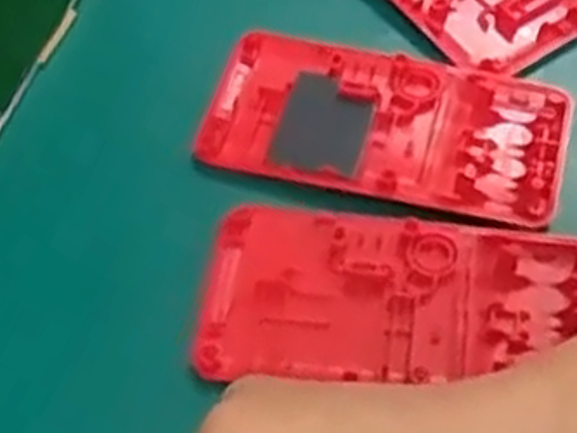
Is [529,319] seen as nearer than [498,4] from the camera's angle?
Yes

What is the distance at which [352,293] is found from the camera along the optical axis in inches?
14.39

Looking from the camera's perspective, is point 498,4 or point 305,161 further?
point 498,4

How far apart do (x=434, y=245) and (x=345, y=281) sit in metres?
0.032

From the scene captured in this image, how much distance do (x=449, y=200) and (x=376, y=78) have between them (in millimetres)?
56

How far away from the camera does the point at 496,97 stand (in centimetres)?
40.9

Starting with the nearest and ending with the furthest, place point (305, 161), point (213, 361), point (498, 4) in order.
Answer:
1. point (213, 361)
2. point (305, 161)
3. point (498, 4)

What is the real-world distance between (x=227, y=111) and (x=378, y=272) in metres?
0.080

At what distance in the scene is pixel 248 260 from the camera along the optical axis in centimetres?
36.9

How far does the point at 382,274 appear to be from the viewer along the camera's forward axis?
36.7 centimetres

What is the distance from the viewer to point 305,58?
0.411 m

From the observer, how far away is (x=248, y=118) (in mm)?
395

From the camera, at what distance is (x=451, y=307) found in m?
0.362

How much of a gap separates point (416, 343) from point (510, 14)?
146mm

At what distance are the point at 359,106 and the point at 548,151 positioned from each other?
0.066 metres

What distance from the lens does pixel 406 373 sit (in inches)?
13.59

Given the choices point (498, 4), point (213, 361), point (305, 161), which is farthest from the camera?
point (498, 4)

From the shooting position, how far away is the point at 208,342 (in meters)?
0.354

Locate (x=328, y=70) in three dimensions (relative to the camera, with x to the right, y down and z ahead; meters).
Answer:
(0.014, -0.052, 0.409)

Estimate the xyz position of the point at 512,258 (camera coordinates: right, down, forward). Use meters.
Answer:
(0.072, 0.014, 0.371)

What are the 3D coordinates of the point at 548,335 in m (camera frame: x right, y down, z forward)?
(0.080, 0.037, 0.359)
